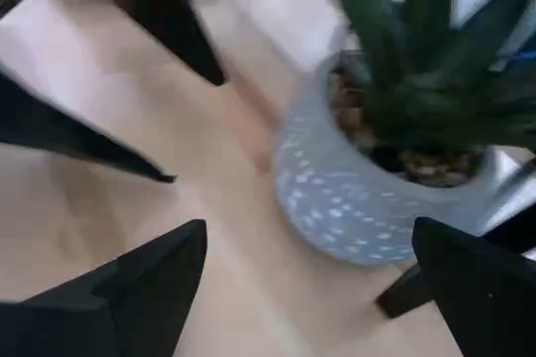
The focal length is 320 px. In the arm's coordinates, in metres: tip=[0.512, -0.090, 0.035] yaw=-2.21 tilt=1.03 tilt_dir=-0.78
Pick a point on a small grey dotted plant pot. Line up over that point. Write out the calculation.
Small grey dotted plant pot: pixel (352, 206)
Going straight down, the gripper lands at: (283, 282)
Gap right in the image ≈ 0.015 m
Gap up in the image ≈ 0.013 m
Image right, in the arm's axes = (cos(yaw), sin(yaw)) = (cos(-2.21), sin(-2.21)) = (-0.597, -0.803)
Image up, in the arm's axes = (-sin(yaw), cos(yaw)) = (0.803, -0.597)
Move = gap right · image right + gap up · image up = 0.015 · (-0.597, -0.803) + 0.013 · (0.803, -0.597) = (0.001, -0.020) m
Goal = tip + move = (0.512, -0.090) + (0.001, -0.020) = (0.513, -0.110) m
Length of the move = √(0.001² + (-0.020)²) = 0.02002 m
Lined up to begin with (within 0.02 m)? 0.02002 ≥ 0.02, so no
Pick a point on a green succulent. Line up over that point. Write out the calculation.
Green succulent: pixel (443, 102)
Going straight down, the gripper lands at: (283, 282)
Gap right in the image ≈ 0.037 m
Gap up in the image ≈ 0.036 m
Image right, in the arm's axes = (cos(yaw), sin(yaw)) = (cos(-2.21), sin(-2.21)) = (-0.597, -0.803)
Image up, in the arm's axes = (-sin(yaw), cos(yaw)) = (0.803, -0.597)
Move = gap right · image right + gap up · image up = 0.037 · (-0.597, -0.803) + 0.036 · (0.803, -0.597) = (0.007, -0.051) m
Goal = tip + move = (0.512, -0.090) + (0.007, -0.051) = (0.519, -0.141) m
Length of the move = √(0.007² + (-0.051)²) = 0.051 m
Lined up to begin with (within 0.02 m)? 0.051 ≥ 0.02, so no
